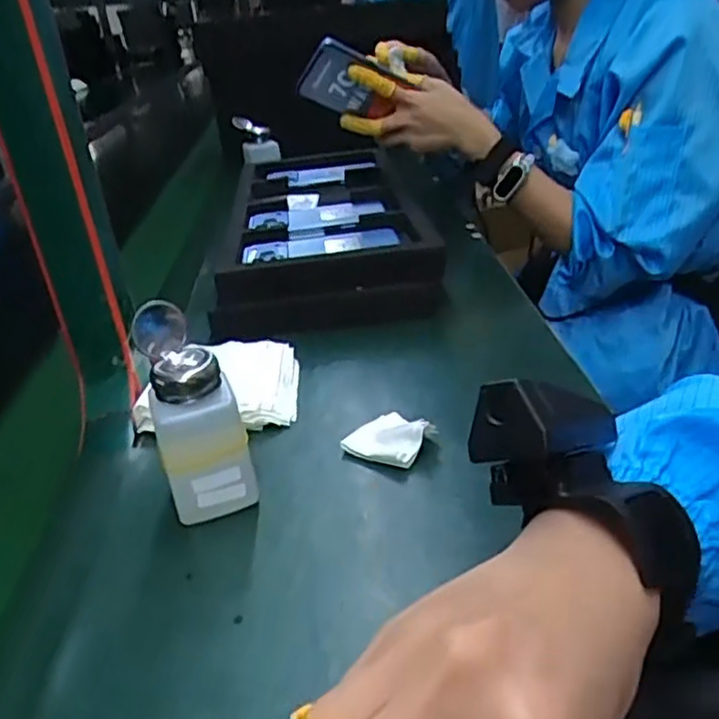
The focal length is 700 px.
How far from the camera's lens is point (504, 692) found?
0.179m

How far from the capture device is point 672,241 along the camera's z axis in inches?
28.42

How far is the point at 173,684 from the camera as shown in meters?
0.337

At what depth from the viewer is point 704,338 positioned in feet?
2.780

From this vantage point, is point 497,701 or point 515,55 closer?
point 497,701

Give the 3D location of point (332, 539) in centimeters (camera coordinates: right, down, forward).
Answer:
(-1.6, 10.8, 41.7)

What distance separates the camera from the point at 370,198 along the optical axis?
2.768 feet

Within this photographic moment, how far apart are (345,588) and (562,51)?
0.635 m

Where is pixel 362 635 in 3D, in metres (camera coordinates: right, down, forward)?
(0.002, 0.141, 0.357)

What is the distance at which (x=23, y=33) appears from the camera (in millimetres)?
416

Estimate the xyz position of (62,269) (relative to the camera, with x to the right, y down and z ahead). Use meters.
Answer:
(-0.209, -0.063, 0.492)

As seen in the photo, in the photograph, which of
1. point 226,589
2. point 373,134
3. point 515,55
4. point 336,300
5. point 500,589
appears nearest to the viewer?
point 500,589

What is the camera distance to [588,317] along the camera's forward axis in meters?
0.869

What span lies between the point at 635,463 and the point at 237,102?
1.227m

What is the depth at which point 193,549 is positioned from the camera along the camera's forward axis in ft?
1.379

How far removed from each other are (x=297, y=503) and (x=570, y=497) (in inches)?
9.30

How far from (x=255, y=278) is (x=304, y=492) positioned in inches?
10.00

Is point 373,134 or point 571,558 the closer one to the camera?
point 571,558

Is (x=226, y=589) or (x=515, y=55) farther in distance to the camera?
(x=515, y=55)

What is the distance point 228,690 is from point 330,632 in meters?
0.057

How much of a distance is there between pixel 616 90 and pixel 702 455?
0.546 meters

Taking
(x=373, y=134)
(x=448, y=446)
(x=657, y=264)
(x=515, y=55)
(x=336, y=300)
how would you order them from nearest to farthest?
(x=448, y=446), (x=336, y=300), (x=657, y=264), (x=373, y=134), (x=515, y=55)

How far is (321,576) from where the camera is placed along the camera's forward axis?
0.393m
